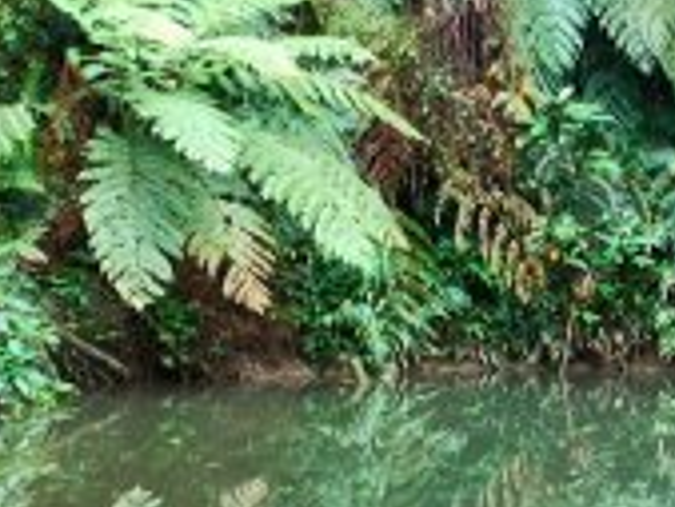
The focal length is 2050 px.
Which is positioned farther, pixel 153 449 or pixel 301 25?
pixel 301 25

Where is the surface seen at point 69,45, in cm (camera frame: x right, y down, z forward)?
(-136, -106, 1057)

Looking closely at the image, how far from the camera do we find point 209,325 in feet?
33.2

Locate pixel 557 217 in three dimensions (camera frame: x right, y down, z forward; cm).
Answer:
(121, -20, 1125)

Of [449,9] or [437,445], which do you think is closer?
[437,445]

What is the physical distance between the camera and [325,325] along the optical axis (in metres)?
10.4

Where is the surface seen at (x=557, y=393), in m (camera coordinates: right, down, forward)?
(1.09, 0.69, 10.16)

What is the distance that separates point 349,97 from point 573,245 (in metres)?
1.59

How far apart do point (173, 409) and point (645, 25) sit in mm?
3867

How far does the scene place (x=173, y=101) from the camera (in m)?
9.82

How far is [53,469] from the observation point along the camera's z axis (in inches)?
281

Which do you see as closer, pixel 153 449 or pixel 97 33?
pixel 153 449

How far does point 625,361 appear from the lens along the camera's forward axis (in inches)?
439

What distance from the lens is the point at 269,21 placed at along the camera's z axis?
1123 cm

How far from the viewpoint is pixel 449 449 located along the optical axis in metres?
8.11

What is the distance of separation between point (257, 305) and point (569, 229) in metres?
2.19

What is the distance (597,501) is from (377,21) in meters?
4.91

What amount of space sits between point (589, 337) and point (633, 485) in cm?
394

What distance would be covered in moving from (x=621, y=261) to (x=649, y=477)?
150 inches

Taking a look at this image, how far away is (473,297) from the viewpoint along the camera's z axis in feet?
36.5

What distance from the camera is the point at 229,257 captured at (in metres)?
9.82
